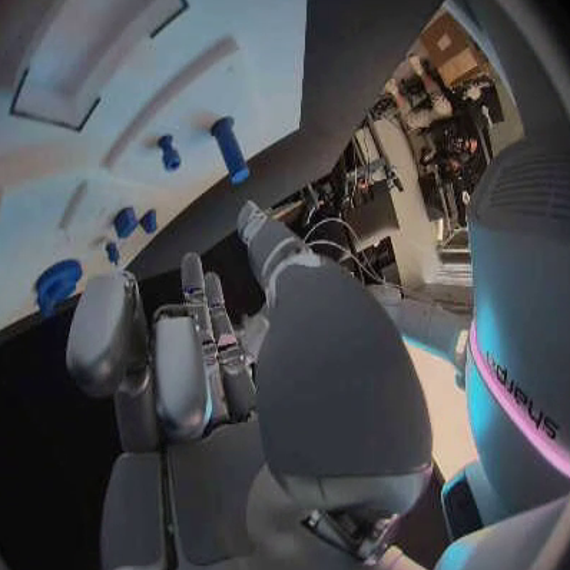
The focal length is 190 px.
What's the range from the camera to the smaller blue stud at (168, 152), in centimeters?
The picture puts the smaller blue stud at (168, 152) at a depth of 11.1 cm.
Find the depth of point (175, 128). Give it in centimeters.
The range from the camera to point (175, 128) is 11.0 cm.
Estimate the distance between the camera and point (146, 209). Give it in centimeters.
From the lens, point (146, 209) is about 17.2 cm away.
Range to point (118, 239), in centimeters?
From where the picture was taken, point (118, 239) is about 17.1 cm away.
